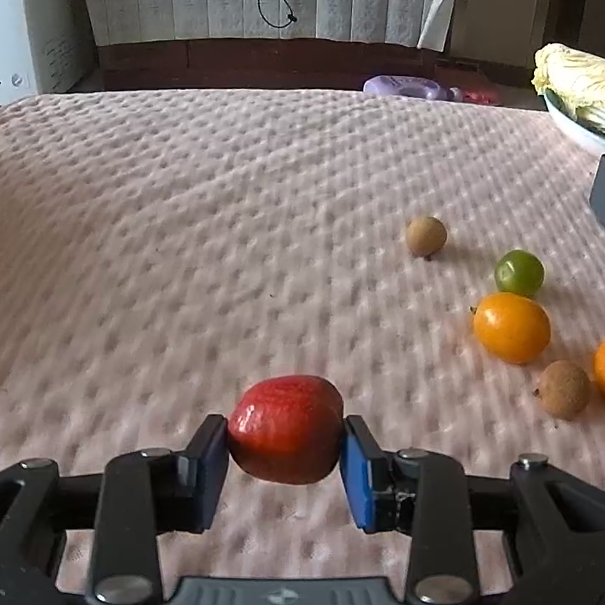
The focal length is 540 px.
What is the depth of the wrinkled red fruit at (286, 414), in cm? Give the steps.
Physical size: about 3.0 cm
Edges: (286, 376), (286, 484)
Size in pixels = 484 - 376 = 108 px
Distance = focal length * physical size / size in pixels = 540 * 3.0 / 108 = 15.0 cm
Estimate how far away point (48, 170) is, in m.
0.384
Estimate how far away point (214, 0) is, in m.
1.521
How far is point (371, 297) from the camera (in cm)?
28.4
